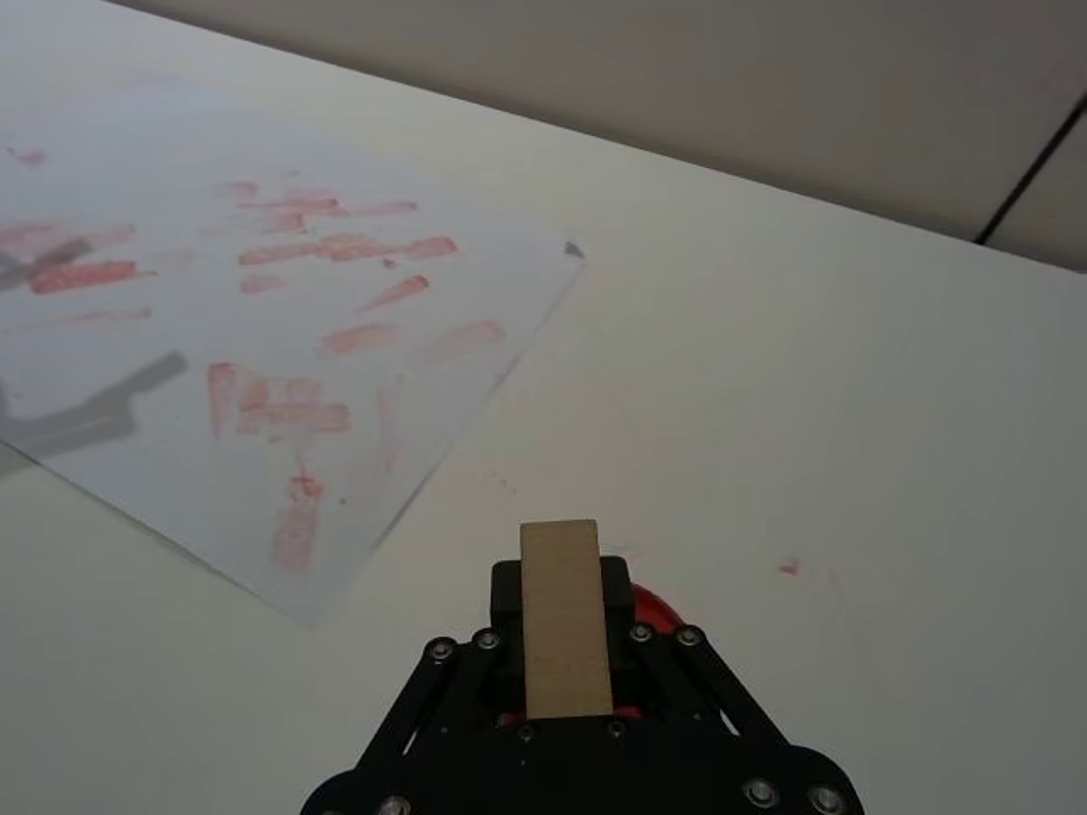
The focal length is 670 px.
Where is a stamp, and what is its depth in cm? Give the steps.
Location: (566, 618)
Endpoints: (523, 620), (604, 617)
Size in the image = √((604 - 523)² + (620 - 617)²) = 81 px
Physical size ≈ 1.7 cm
Depth = focal length · physical size / size in the image = 670 · 1.7 / 81 = 14.1 cm
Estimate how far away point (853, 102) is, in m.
0.33
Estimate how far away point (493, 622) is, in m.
0.15
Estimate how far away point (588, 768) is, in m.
0.10
